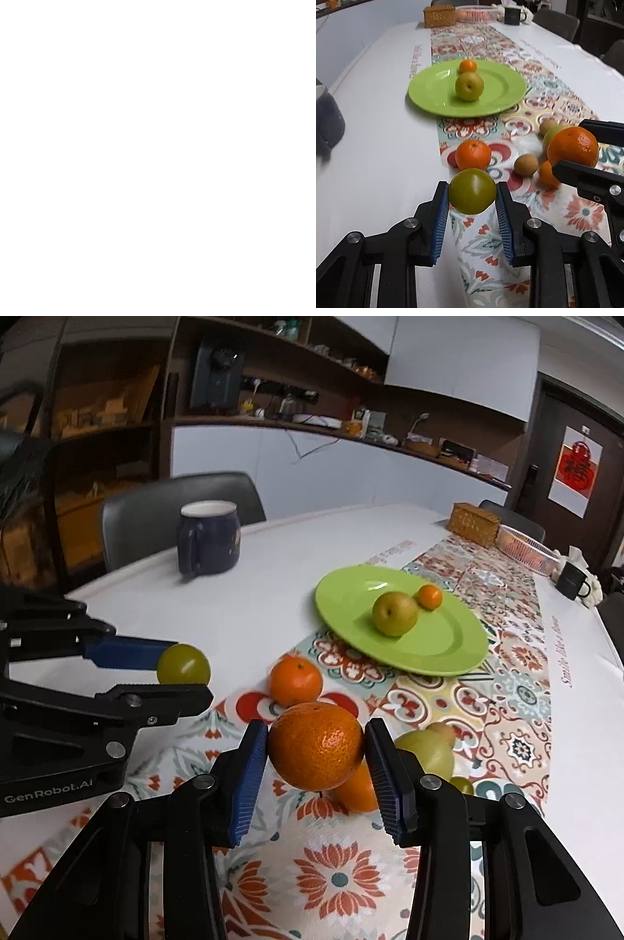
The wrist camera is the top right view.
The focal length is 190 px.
What gripper opening do I need for the brown kiwi located at x=526, y=165 (centimeters)? Number only. 2.6
